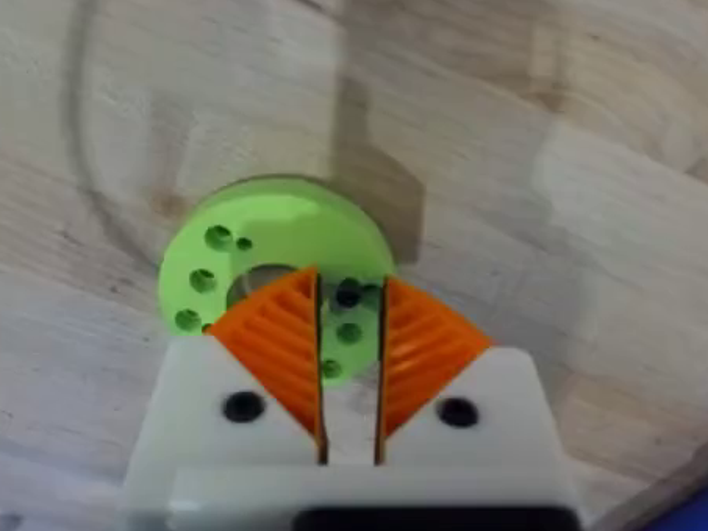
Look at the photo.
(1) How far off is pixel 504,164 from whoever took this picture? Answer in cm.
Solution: approx. 20.4 cm
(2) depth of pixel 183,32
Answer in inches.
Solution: approx. 7.1 in
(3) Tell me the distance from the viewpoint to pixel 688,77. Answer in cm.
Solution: approx. 19.0 cm
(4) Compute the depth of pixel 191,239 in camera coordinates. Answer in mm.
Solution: approx. 195 mm
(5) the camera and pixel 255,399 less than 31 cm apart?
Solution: yes
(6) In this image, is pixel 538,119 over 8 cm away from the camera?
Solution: yes
